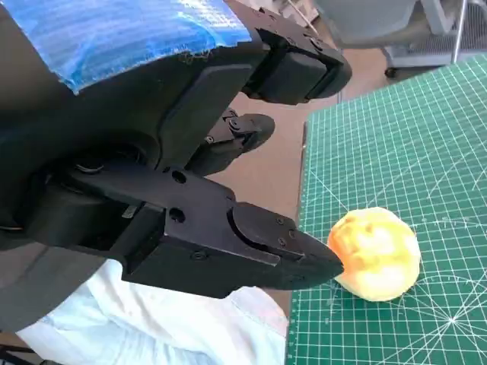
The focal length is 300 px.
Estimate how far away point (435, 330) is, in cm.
20.9
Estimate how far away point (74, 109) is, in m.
0.052
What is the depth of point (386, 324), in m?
0.226
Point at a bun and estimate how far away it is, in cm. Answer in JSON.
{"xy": [376, 254], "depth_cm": 21.6}
